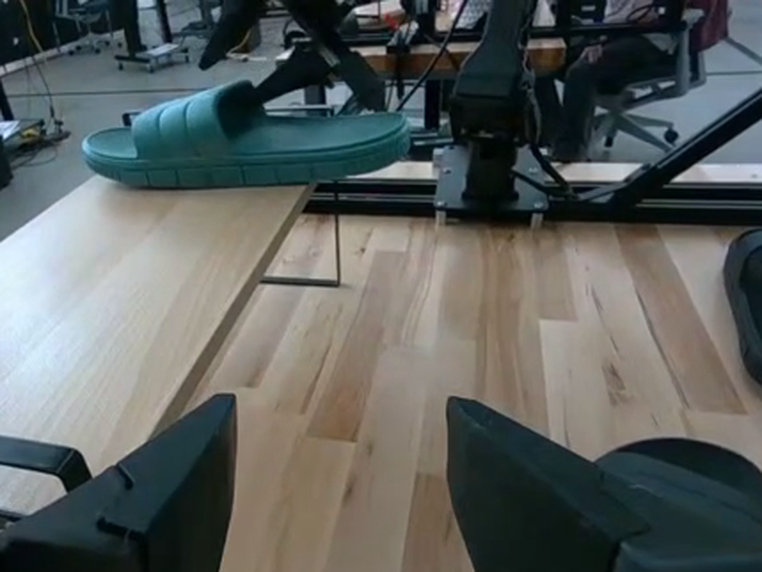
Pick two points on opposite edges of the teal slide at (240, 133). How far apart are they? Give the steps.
Actual span ≈ 26.6 cm
Edges: (83, 141), (406, 126)
Apparent span = sqrt((406 - 83)^2 + (141 - 126)^2) = 323 px
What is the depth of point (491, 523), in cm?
8.5
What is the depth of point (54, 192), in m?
3.35
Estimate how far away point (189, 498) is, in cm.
7.2
